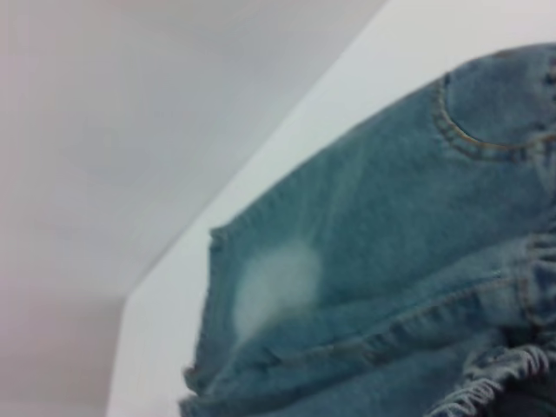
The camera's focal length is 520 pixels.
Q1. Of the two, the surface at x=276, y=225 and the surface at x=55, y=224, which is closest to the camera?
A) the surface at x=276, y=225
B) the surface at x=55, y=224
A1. A

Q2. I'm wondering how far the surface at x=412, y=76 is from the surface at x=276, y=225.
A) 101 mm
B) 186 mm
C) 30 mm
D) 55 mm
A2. B

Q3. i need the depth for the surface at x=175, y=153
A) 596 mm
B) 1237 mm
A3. A

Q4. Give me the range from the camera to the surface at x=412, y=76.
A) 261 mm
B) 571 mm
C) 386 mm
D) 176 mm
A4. C

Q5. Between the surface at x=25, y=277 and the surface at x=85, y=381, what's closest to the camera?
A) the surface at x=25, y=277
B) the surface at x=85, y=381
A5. A

